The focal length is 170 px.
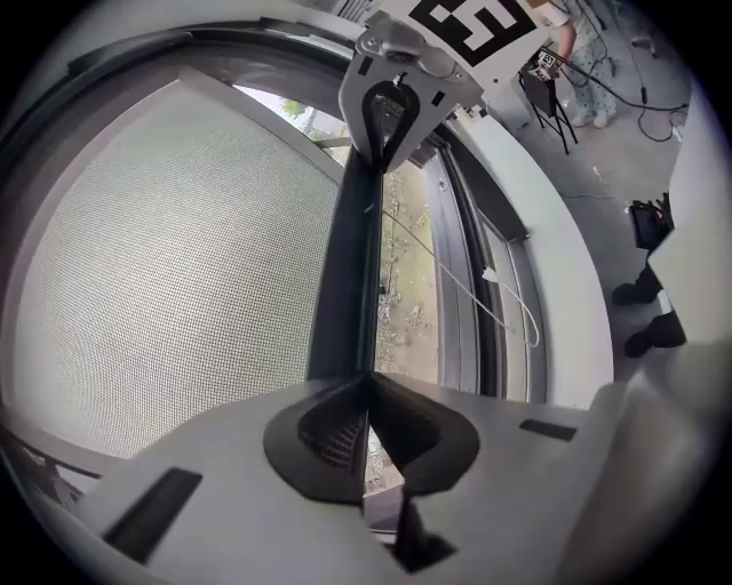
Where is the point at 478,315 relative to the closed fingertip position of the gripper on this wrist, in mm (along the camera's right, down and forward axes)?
(157, -17, 113)

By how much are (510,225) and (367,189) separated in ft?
2.879

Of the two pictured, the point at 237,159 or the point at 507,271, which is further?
the point at 507,271

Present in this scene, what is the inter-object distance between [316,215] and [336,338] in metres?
0.429

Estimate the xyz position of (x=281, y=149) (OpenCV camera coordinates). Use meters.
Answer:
(-0.233, -0.403, 0.380)

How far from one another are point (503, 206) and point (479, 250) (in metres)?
0.568

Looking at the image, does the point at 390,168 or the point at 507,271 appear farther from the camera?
the point at 507,271

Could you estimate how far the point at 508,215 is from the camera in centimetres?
59.5

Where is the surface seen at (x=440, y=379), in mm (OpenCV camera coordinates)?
(139, 161, 278)

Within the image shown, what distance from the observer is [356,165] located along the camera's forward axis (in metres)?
0.146

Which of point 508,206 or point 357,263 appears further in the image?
point 508,206

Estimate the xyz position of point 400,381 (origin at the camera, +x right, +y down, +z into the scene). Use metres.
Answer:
(0.021, 0.052, 0.091)

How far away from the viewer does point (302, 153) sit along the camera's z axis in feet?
1.392

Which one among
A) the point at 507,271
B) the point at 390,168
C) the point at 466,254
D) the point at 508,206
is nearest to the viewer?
the point at 390,168

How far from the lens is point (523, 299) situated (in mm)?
625

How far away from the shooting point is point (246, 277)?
29.2cm

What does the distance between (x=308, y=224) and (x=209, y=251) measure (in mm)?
242

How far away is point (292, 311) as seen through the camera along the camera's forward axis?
356 millimetres

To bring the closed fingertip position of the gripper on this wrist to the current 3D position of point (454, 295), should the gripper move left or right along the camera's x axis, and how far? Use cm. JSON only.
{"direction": "right", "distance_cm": 16.1}

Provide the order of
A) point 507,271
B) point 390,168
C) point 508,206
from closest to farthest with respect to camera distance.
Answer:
point 390,168 < point 508,206 < point 507,271

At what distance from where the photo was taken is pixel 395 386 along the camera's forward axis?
3.37 inches

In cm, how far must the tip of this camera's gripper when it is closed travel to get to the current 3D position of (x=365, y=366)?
0.8

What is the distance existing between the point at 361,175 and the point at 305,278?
294mm

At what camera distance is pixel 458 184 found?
316 mm

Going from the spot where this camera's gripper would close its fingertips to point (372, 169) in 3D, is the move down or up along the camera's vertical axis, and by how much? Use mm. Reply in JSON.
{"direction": "up", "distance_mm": 178}

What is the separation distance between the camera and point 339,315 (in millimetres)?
114

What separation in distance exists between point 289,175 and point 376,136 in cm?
36.4
